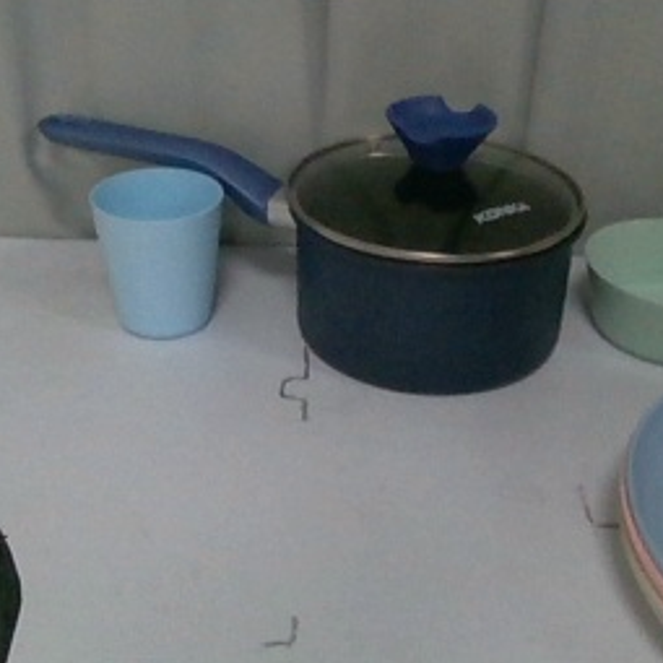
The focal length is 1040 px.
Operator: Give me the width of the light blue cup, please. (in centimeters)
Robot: 6.4 centimeters
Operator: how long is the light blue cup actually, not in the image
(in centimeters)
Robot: 10.2 centimeters
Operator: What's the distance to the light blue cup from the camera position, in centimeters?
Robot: 62.7 centimeters
